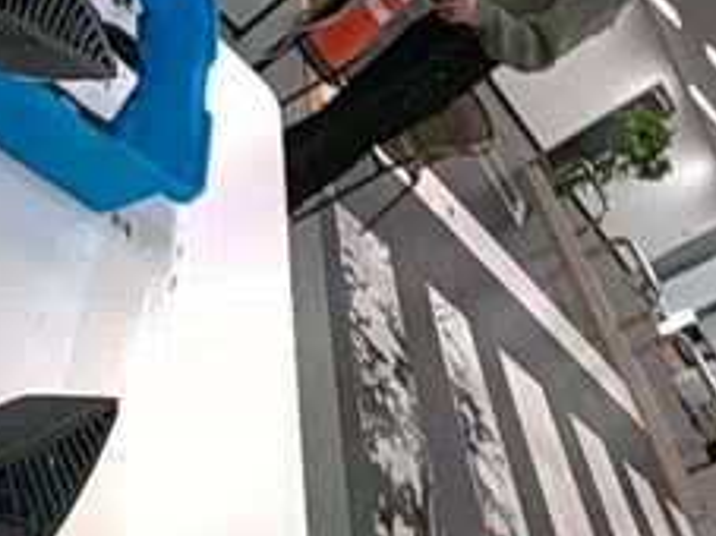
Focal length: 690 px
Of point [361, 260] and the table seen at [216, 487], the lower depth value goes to the table seen at [216, 487].
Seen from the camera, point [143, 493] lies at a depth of 0.40 m.
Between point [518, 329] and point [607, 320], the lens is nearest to point [518, 329].
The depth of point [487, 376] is 3.54 m.
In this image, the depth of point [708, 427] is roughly 6.65 m.
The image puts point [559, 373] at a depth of 4.92 m.
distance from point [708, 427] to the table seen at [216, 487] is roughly 7.23 m
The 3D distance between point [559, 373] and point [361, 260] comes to 2.56 m.
